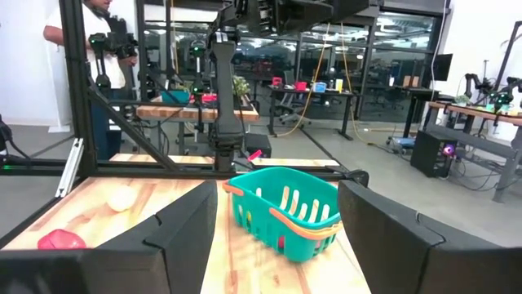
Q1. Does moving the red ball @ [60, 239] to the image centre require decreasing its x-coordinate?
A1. no

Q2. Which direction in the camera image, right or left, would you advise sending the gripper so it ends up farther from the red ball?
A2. right

